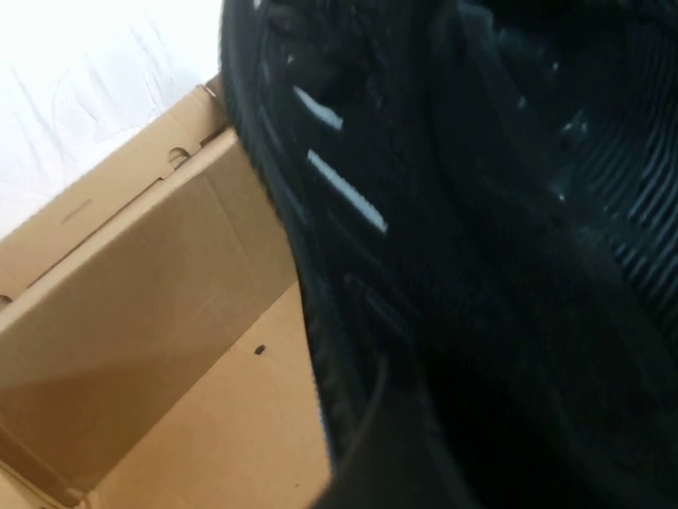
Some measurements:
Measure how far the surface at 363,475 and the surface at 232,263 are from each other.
My estimate is 33.8 cm.
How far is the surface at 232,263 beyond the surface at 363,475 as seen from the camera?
It's 33.0 cm deeper.
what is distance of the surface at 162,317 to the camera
About 37.4 cm from the camera.
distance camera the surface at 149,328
The camera is 37.0 cm from the surface at 149,328.
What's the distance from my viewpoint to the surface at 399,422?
8.5 cm, roughly.
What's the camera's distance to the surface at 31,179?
Depth: 49.7 cm.
